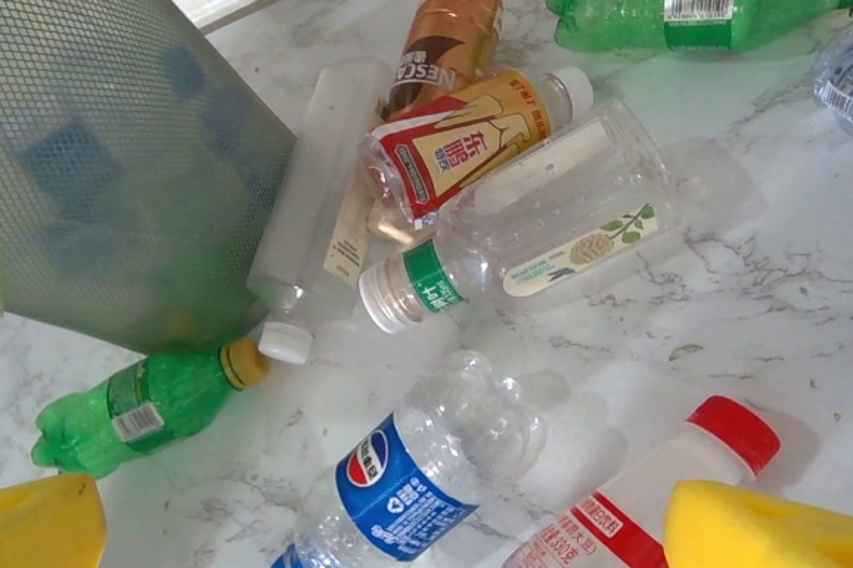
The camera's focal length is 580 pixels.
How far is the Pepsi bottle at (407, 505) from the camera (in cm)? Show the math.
Actual span ≈ 5.4 cm
Edges: (355, 447), (437, 538)
Span in pixels = √((437 - 355)² + (538 - 447)²) = 122 px
Depth = focal length × actual span / span in pixels = 580 × 5.4 / 122 = 25.7 cm
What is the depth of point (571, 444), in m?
0.27
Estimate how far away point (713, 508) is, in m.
0.08
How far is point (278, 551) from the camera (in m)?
0.33
